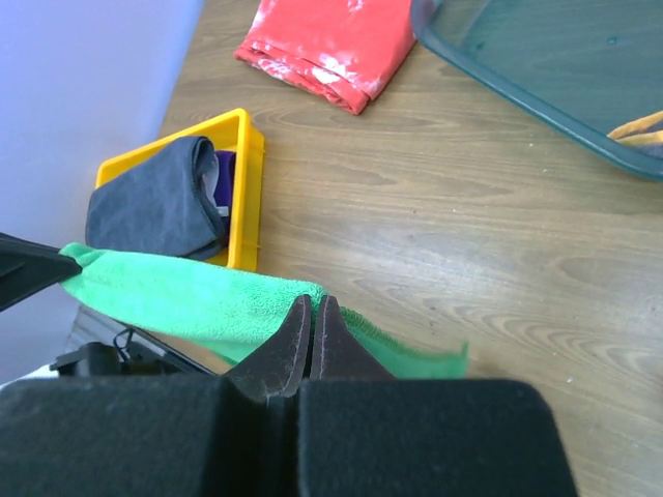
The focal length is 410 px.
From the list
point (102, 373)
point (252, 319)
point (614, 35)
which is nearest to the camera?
point (252, 319)

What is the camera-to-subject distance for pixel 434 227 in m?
0.46

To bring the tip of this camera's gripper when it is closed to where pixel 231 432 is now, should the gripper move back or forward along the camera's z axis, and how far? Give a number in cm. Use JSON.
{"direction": "back", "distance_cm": 10.8}

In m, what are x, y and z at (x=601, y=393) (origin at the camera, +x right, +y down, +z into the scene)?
(0.232, 0.125, 0.349)

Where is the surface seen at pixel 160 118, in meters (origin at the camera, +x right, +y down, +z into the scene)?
(-0.365, -0.277, 0.845)

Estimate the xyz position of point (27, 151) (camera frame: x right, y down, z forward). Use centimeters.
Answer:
(-51.3, -16.5, 67.1)

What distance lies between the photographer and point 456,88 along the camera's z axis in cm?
48.3

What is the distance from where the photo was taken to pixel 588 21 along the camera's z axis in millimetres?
421

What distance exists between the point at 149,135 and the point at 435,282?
684 millimetres

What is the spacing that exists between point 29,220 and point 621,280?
2.806 feet

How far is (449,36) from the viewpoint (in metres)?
0.50

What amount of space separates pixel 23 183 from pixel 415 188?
65.1cm

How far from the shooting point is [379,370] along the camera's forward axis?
8.0cm

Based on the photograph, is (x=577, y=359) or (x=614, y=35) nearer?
(x=577, y=359)

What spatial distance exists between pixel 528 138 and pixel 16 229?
79.2 cm

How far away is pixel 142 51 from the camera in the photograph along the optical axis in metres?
0.79

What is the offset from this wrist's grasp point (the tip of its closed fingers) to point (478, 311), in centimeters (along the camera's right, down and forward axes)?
(15.4, 4.2, 26.7)

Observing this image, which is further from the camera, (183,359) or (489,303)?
(183,359)

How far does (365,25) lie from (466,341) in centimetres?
42.1

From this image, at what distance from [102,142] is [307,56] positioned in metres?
0.45

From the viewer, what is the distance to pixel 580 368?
36.1cm

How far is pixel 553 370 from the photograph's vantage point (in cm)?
37.1

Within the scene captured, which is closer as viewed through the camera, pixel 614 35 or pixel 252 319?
pixel 252 319

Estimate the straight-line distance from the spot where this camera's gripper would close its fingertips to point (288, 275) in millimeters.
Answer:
408

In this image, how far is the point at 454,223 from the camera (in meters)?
0.45

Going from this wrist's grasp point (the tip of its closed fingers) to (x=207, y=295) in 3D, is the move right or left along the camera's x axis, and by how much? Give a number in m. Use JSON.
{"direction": "left", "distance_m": 0.058}

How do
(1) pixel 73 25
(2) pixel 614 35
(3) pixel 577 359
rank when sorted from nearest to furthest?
(3) pixel 577 359
(2) pixel 614 35
(1) pixel 73 25
